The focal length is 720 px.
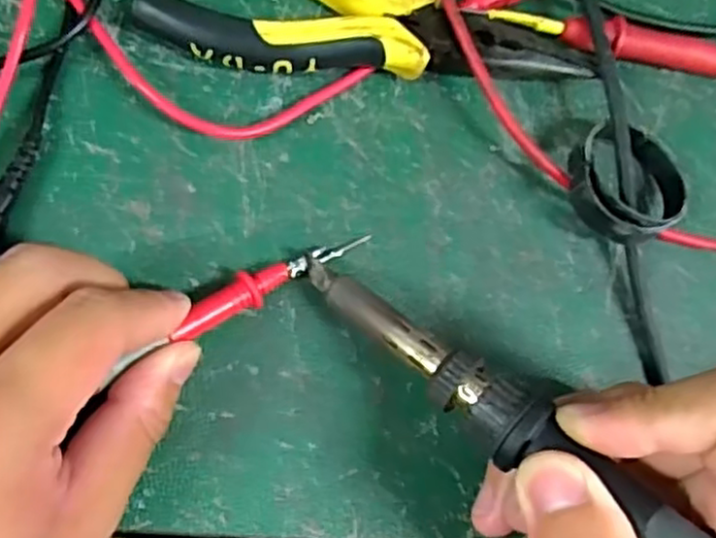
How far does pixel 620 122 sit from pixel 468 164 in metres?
0.052

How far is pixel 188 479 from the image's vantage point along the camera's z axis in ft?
0.732

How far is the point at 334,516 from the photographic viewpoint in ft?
0.756

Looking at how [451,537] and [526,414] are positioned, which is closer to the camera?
[526,414]

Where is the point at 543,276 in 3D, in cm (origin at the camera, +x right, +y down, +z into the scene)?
(6.5, 0.3, 26.1)

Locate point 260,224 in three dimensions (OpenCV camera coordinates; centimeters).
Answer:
(-3.3, -1.5, 24.4)

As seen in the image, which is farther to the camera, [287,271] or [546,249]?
[546,249]

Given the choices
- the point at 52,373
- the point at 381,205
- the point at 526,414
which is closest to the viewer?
the point at 52,373

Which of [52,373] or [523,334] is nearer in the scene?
[52,373]

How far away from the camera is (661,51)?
0.891ft

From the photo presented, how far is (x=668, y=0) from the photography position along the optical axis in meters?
0.292

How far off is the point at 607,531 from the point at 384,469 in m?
0.081

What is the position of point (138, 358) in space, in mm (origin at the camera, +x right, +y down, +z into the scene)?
(-67, 27, 212)

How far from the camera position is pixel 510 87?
27.3 centimetres

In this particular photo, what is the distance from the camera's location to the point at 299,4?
0.860 feet

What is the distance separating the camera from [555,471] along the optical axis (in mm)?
185

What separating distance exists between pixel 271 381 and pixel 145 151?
88 millimetres

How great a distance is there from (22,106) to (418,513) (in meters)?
0.189

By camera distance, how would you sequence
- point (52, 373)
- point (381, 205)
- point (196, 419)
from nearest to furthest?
point (52, 373)
point (196, 419)
point (381, 205)

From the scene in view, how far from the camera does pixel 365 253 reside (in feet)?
0.817

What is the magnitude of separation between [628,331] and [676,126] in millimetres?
81

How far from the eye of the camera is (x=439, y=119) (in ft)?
0.868

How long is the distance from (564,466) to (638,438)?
19 millimetres
